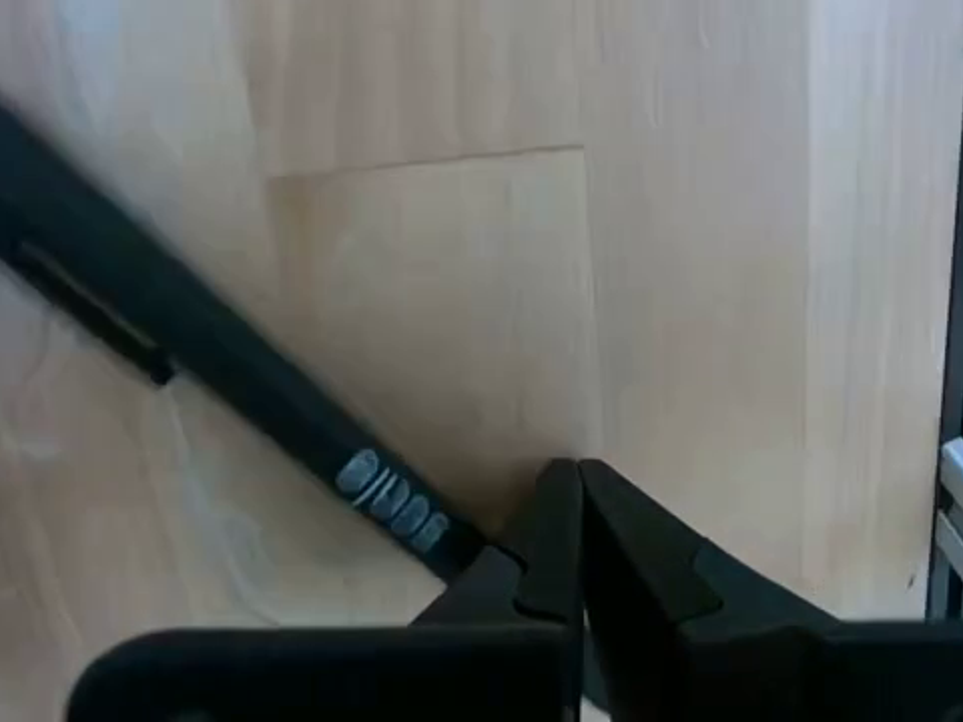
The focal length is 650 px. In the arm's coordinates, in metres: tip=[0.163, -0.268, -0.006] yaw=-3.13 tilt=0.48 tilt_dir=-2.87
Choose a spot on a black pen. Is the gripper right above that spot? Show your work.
Black pen: at (163, 343)
Where the gripper would land: (568, 480)
Error right in the picture ~ -0.058 m
Error up in the picture ~ 0.030 m
Picture right, in the arm's axes = (cos(yaw), sin(yaw)) = (cos(-3.13), sin(-3.13)) = (-1.000, -0.012)
Picture up, in the arm's axes = (-sin(yaw), cos(yaw)) = (0.012, -1.000)
Move = error right * picture right + error up * picture up = -0.058 * (-1.000, -0.012) + 0.030 * (0.012, -1.000) = (0.058, -0.029) m
Target = tip + move = (0.163, -0.268) + (0.058, -0.029) = (0.221, -0.297) m
Distance to move = sqrt(0.058**2 + (-0.029)**2) = 0.065 m
Lined up (within 0.02 m)? 0.065 >= 0.02, so no
